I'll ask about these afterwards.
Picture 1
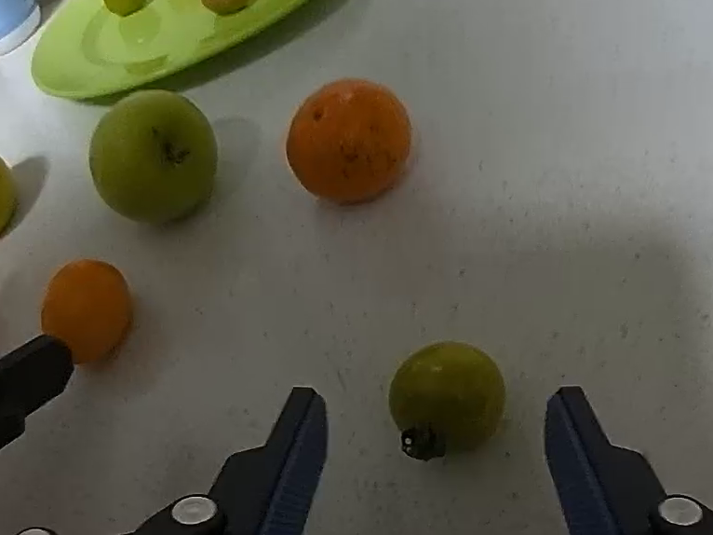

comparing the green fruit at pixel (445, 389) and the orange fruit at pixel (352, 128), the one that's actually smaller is the green fruit.
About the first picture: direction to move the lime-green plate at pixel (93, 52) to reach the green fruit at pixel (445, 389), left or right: right
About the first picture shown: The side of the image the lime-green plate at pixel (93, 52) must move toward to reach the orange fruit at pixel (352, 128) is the right.
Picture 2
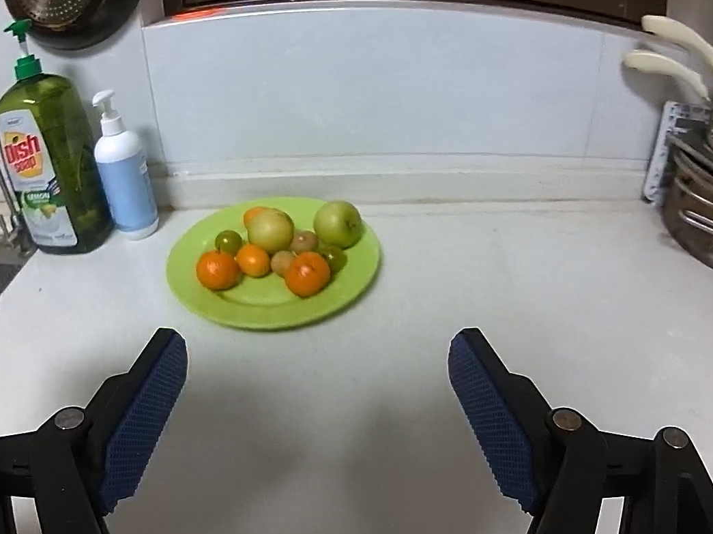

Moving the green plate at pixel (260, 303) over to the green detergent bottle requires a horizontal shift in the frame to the left.
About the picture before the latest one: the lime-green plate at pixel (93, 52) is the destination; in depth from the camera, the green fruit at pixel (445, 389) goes farther
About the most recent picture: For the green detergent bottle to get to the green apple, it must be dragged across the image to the right.
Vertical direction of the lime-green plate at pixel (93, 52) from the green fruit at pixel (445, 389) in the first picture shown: up
